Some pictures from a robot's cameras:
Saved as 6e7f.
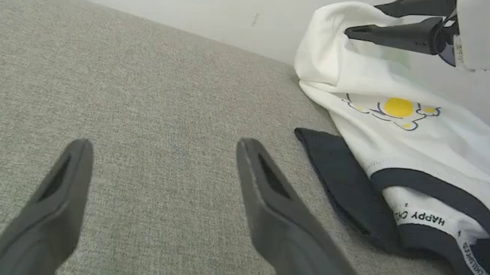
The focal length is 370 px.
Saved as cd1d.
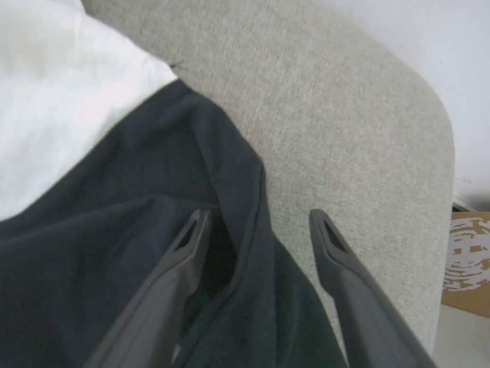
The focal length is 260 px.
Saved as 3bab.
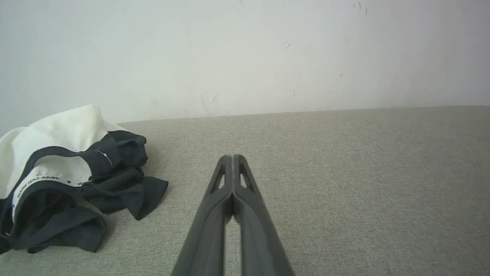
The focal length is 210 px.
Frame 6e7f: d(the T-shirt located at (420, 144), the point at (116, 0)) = 425 mm
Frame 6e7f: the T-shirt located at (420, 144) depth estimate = 313 mm
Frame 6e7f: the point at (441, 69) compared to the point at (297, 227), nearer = the point at (297, 227)
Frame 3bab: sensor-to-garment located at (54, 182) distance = 234 mm
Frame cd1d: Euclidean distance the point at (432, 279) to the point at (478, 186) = 505 mm
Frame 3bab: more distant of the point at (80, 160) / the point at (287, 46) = the point at (287, 46)
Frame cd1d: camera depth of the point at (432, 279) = 229 mm
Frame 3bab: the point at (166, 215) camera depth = 258 mm
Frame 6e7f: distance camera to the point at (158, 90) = 271 mm
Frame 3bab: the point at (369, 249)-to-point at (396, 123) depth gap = 202 mm
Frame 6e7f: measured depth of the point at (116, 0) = 507 mm
